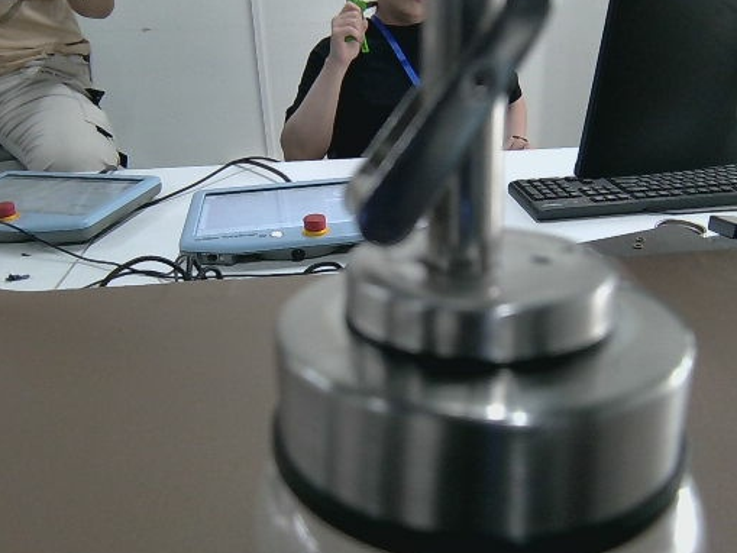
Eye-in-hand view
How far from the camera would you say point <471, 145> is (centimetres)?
Depth: 17.1 centimetres.

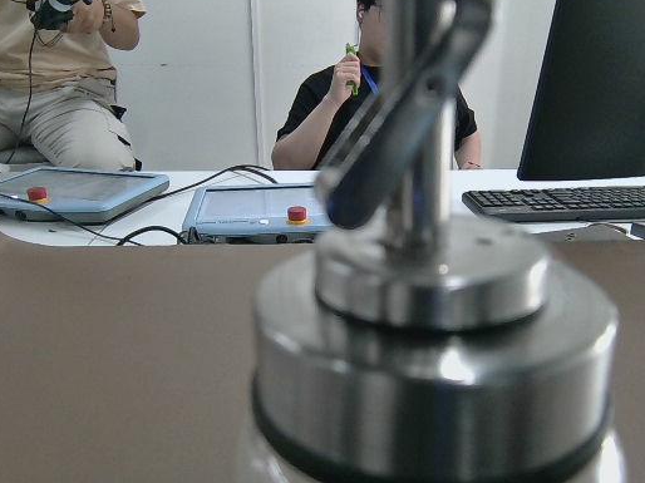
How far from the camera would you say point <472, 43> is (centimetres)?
Depth: 16.3 centimetres.

